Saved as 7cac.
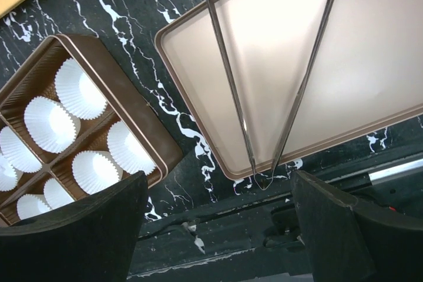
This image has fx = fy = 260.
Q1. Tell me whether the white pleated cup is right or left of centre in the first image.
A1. left

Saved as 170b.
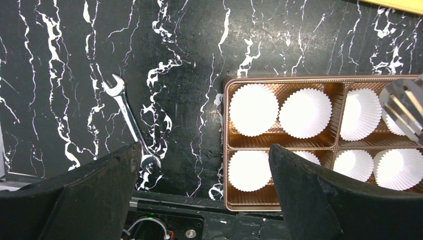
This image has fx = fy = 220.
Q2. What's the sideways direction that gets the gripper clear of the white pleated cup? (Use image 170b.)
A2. left

